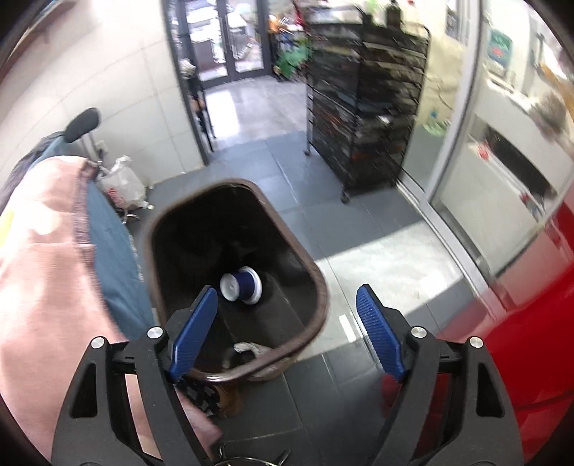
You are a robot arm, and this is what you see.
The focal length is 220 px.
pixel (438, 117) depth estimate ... 1.496 m.
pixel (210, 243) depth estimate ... 0.445 m.
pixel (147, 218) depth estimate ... 1.083 m.
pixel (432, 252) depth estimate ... 0.838 m.
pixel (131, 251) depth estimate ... 0.479 m.
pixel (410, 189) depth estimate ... 1.027 m.
